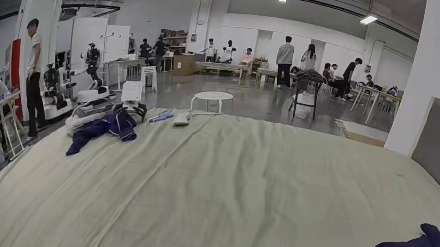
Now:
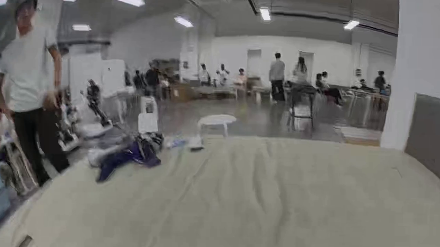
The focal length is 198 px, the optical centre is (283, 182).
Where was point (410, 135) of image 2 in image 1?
[420, 140]
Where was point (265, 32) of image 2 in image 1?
[279, 14]
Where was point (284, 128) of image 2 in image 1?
[284, 114]
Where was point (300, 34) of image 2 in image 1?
[315, 22]
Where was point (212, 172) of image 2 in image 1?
[190, 153]
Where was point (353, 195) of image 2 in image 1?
[353, 203]
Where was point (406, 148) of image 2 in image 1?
[413, 155]
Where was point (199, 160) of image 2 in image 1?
[180, 137]
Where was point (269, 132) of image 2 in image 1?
[268, 117]
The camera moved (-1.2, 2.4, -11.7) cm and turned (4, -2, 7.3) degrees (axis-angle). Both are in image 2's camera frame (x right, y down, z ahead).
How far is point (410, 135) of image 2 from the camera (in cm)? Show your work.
Match in image 1: (420, 140)
Lens distortion: too large to triangulate
Depth by eye ≈ 104.6 cm
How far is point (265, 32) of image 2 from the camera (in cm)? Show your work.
Match in image 1: (279, 14)
Lens distortion: too large to triangulate
Depth by eye ≈ 675.0 cm
